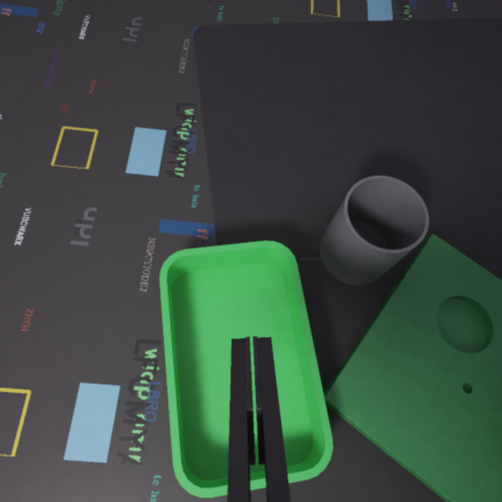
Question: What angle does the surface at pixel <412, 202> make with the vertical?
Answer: 0°

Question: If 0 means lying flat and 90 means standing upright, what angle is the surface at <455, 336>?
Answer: 0°

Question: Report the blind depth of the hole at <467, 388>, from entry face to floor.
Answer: 0.005m

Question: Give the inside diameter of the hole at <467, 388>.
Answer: 0.006m

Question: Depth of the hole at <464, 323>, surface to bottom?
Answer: 0.007m

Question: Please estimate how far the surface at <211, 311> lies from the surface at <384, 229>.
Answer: 0.125m

